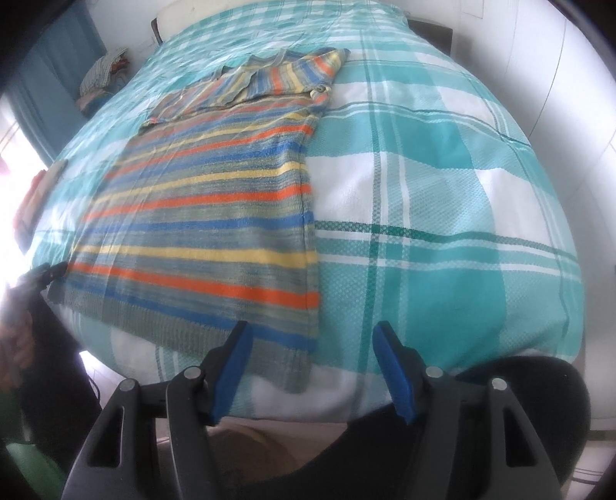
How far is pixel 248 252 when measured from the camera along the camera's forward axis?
0.16m

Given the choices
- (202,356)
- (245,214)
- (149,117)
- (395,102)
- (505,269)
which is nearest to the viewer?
(505,269)

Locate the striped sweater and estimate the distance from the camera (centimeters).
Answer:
(204, 215), 18.1 centimeters

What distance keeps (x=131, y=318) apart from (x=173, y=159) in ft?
0.61

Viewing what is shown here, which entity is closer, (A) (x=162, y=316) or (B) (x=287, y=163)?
(A) (x=162, y=316)

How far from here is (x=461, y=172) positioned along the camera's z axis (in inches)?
6.39

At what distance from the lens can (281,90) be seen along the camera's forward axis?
0.841 feet

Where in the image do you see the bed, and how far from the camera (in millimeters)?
[443, 192], 158 millimeters

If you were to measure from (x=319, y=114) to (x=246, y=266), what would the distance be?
0.18 metres

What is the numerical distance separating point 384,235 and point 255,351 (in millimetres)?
113

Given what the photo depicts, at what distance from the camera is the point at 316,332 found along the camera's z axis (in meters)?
0.14

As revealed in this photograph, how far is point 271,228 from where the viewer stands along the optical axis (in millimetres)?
164

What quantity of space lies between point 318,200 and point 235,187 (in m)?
0.07

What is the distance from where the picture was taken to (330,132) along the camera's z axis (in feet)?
0.66

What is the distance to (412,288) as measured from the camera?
0.14 metres

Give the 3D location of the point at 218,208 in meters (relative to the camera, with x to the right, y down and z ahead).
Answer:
(-0.075, -0.046, 0.180)

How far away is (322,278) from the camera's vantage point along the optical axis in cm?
15.0

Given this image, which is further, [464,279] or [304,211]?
[304,211]

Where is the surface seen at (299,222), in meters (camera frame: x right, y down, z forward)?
(-0.008, -0.029, 0.161)
